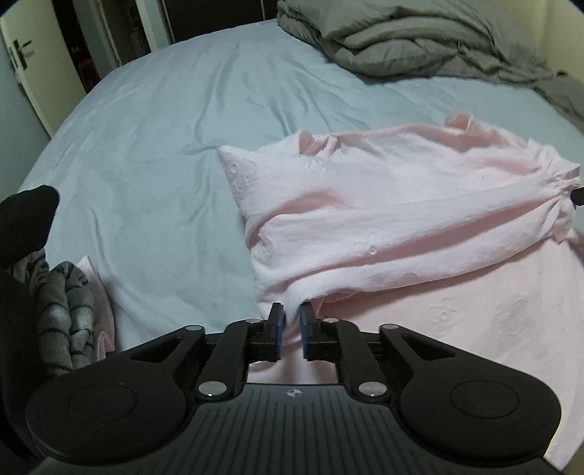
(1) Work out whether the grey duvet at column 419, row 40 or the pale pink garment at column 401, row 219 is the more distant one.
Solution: The grey duvet is more distant.
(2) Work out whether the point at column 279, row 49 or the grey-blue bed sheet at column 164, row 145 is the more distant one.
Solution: The point at column 279, row 49 is more distant.
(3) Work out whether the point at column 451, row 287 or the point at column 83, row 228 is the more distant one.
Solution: The point at column 83, row 228 is more distant.
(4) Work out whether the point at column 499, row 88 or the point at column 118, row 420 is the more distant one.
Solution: The point at column 499, row 88 is more distant.
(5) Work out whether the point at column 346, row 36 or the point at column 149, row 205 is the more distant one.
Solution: The point at column 346, row 36 is more distant.
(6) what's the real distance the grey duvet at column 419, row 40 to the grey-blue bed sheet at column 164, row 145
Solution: Just about 591 millimeters.
